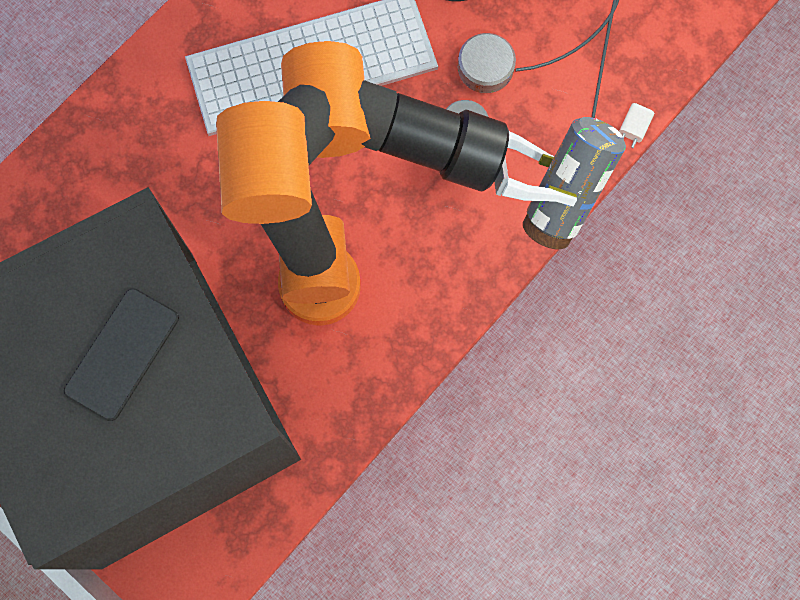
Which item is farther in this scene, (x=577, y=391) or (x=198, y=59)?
(x=577, y=391)

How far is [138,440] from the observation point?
4.089ft

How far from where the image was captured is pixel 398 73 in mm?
1649

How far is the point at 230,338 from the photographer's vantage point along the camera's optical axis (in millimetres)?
1552

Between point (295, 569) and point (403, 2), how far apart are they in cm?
118.7

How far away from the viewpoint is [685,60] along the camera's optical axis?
1670 millimetres

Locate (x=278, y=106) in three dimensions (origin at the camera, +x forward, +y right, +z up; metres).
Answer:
(1.072, -0.118, 0.188)

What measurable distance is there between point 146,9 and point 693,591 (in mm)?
1767

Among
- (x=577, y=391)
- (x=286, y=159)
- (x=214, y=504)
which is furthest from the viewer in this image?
(x=577, y=391)

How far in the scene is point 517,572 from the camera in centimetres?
226.5

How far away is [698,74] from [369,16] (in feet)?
1.65

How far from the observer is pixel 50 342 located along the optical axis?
1.27 m

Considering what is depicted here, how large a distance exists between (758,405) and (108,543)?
1.52 m

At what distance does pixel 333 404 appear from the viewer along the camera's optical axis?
1.55 m

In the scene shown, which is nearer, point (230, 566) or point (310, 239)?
point (310, 239)

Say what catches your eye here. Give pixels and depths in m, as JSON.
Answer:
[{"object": "keyboard", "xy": [259, 56], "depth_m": 1.652}]

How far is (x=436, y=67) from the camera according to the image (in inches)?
65.18

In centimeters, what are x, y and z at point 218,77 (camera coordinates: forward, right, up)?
(164.4, -27.0, 33.1)
